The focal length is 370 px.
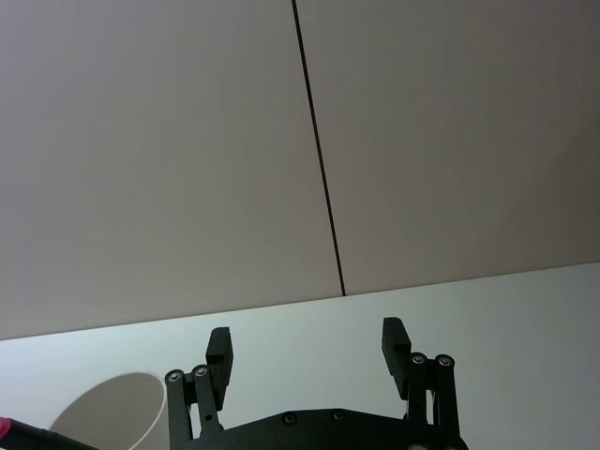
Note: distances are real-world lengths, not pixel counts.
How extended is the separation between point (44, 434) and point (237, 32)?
1.300ft

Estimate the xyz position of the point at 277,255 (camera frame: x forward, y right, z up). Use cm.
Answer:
(52.0, -2.9, -4.2)

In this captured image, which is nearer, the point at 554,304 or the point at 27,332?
the point at 554,304

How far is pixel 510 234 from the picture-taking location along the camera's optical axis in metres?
0.490

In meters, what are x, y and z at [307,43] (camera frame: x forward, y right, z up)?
(0.403, 0.010, 0.199)

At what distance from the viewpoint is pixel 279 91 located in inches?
16.76

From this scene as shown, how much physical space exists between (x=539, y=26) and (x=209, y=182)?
0.409 meters

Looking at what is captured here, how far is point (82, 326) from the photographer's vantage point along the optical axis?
23.34 inches

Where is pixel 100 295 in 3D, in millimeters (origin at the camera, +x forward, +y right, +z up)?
(565, -303, -108)

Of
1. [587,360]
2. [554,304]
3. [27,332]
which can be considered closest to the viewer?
[587,360]

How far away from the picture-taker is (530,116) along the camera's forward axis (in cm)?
42.2

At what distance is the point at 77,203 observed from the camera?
499 millimetres

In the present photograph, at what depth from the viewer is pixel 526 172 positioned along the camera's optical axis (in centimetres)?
45.2

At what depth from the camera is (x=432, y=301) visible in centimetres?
49.0

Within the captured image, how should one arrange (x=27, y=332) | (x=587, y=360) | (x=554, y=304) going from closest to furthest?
(x=587, y=360) → (x=554, y=304) → (x=27, y=332)

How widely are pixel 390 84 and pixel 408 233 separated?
194 millimetres

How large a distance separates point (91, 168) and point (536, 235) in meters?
0.593

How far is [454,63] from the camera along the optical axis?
0.403 metres

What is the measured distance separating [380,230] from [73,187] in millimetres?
413

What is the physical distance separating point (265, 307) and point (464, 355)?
27.4 centimetres

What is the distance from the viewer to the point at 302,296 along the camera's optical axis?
549 mm

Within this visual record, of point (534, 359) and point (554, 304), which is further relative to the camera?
point (554, 304)
